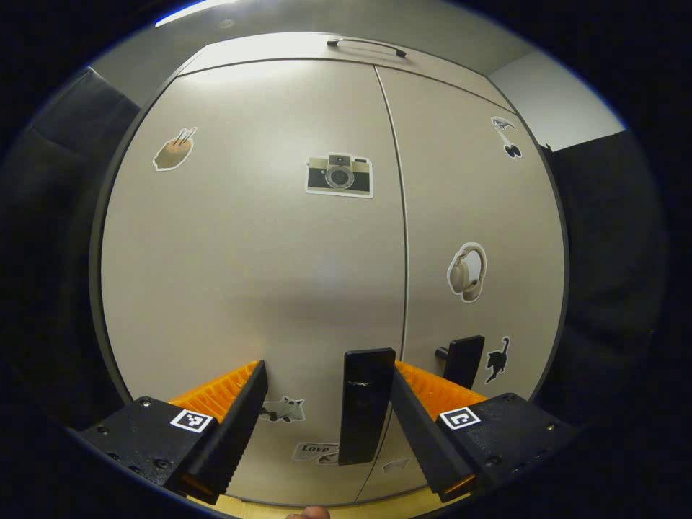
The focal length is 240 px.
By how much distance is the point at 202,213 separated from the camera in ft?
0.478

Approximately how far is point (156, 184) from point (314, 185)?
0.140m

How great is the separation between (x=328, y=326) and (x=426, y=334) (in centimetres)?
8.3

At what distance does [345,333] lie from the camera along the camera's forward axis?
16.0 cm

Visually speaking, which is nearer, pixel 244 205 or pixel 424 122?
pixel 244 205

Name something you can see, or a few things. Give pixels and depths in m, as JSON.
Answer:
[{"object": "headphone sticker", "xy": [465, 272], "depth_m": 0.187}, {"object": "tall pale grey shoe cabinet", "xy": [266, 238], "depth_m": 0.154}, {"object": "small black cat sticker", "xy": [497, 358], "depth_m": 0.191}]

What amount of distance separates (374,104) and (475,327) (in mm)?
263

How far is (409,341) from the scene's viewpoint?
0.171m

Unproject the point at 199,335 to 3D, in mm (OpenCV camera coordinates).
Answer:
(-108, 65, 138)

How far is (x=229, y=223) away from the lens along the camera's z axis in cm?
14.9

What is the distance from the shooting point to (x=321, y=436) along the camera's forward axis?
0.479 ft

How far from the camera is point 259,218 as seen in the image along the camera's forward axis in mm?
154

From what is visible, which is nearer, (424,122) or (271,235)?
(271,235)

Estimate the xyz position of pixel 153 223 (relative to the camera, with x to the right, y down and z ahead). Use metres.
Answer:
(-0.154, -0.035, 0.136)

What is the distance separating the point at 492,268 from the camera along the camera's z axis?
0.637 ft

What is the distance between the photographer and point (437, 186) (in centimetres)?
18.7

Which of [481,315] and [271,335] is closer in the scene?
[271,335]

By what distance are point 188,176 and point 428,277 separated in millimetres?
218
